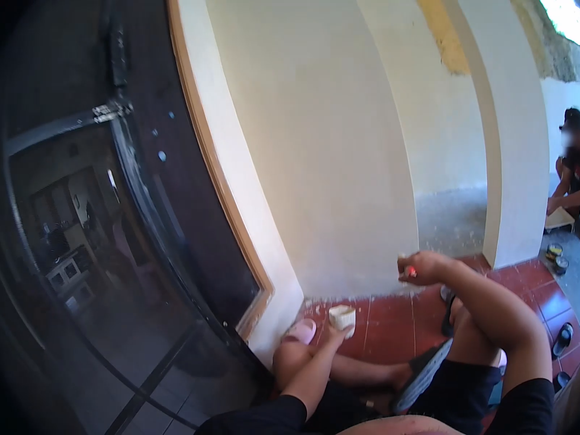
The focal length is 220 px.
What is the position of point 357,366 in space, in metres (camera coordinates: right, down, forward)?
(0.201, 0.466, 0.559)

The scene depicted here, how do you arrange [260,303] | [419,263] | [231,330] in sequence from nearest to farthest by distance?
[419,263]
[231,330]
[260,303]

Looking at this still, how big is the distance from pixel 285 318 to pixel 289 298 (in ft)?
0.34

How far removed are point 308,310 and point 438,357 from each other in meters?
0.68

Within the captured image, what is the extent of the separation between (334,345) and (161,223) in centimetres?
58.2

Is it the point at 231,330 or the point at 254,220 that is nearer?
the point at 231,330

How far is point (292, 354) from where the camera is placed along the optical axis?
1.878 ft

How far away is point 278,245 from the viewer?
0.98 metres

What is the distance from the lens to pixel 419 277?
1.309 ft

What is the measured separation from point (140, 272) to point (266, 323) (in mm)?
947

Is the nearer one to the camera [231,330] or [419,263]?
[419,263]

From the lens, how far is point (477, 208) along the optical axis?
1.26 meters

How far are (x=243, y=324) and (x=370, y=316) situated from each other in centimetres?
54.6

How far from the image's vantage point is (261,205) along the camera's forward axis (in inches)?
36.41

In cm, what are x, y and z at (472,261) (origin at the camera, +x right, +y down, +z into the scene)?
(95.6, 24.2, 86.4)

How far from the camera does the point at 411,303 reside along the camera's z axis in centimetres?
83.7

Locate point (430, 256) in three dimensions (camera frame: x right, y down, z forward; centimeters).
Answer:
(29.7, 8.4, 40.0)

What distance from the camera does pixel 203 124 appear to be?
2.148 ft

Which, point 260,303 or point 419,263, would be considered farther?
point 260,303

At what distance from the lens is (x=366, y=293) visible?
99.5 centimetres

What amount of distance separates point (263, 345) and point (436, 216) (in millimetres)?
1505

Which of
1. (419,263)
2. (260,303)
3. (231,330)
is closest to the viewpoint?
(419,263)

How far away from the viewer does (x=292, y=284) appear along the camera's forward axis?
105.7cm
